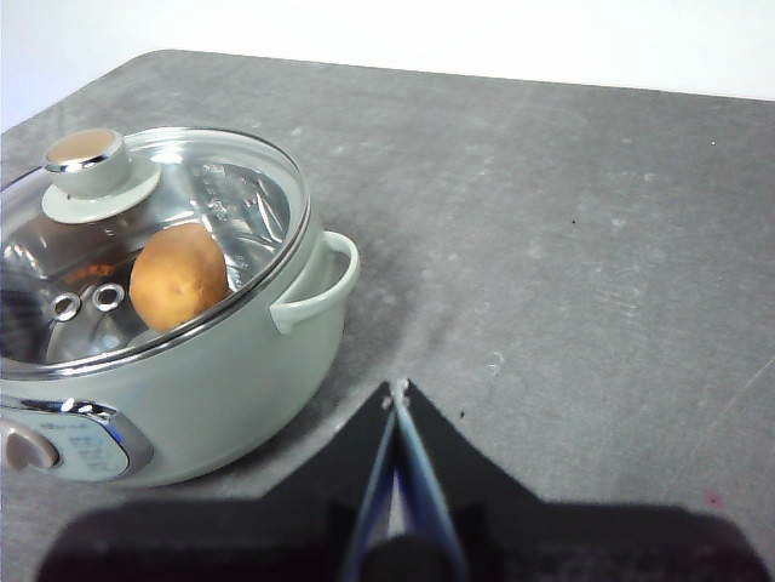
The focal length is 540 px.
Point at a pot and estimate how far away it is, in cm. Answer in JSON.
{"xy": [183, 365], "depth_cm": 28.9}
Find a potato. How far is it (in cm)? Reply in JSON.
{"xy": [179, 274], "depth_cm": 36.9}
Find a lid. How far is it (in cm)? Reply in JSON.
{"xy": [104, 192], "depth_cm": 31.8}
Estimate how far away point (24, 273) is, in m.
0.391
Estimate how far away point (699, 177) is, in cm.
54.5
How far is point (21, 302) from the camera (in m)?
0.387
